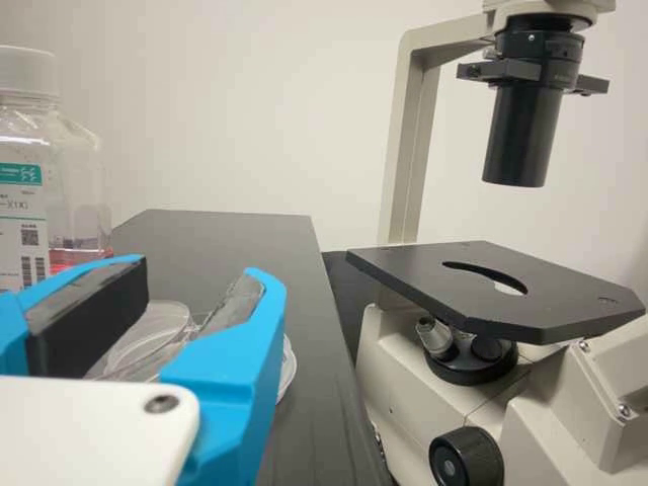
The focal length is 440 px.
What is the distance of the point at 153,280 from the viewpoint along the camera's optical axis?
377mm

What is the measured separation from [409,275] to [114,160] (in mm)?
1003

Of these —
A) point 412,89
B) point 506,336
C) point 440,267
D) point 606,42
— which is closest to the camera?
point 506,336

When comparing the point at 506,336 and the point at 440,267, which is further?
the point at 440,267

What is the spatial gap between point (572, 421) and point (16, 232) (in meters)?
0.36

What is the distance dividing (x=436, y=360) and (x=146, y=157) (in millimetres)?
979

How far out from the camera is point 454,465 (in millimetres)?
303

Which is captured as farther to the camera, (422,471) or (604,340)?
(422,471)

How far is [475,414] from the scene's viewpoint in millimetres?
334

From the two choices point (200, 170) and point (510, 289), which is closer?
point (510, 289)

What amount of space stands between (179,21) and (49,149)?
90.8cm

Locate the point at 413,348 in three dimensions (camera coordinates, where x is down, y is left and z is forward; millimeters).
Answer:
(101, -84, 418)

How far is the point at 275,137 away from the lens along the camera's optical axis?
1117 mm

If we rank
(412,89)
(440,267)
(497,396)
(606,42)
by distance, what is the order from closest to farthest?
(497,396)
(440,267)
(412,89)
(606,42)

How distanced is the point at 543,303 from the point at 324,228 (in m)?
0.89

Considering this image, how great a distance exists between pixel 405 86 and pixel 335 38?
69.6cm

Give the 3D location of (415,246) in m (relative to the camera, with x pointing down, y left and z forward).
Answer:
(0.005, -0.093, 0.452)

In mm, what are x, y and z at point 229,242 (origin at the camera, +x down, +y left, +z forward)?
(1, 111, 511)

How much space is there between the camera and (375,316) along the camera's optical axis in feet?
1.45

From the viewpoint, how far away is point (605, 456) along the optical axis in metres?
0.26

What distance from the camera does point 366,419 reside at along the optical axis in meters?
0.21

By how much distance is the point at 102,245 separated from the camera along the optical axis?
1.024 feet

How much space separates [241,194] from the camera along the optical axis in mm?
1153
